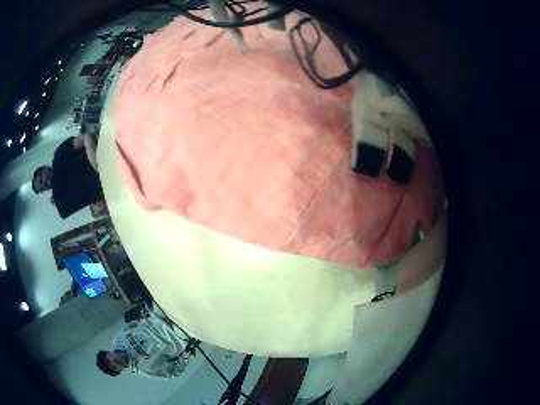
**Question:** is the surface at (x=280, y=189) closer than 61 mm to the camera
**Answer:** No

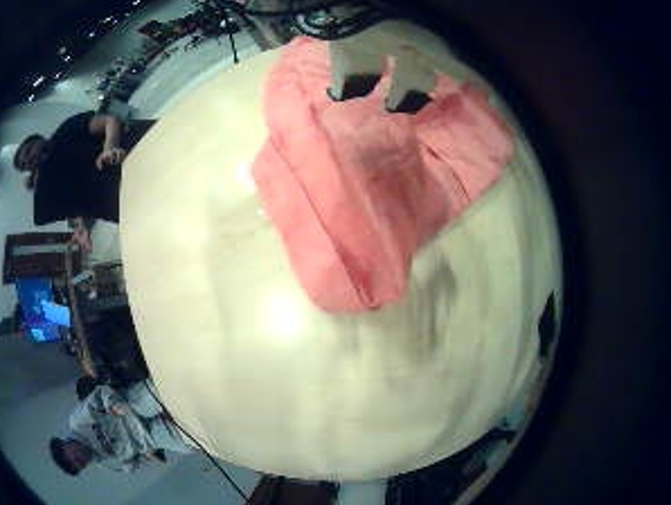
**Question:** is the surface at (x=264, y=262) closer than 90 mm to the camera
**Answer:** No

